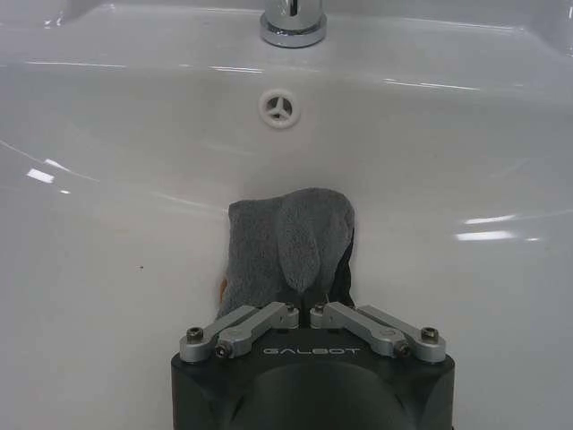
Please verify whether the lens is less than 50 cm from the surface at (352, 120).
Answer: yes
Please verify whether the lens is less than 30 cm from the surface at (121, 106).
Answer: yes
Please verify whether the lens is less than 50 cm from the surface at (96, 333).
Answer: yes
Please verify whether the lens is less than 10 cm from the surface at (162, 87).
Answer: no
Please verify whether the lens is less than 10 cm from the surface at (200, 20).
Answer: no
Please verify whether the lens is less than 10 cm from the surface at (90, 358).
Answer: no
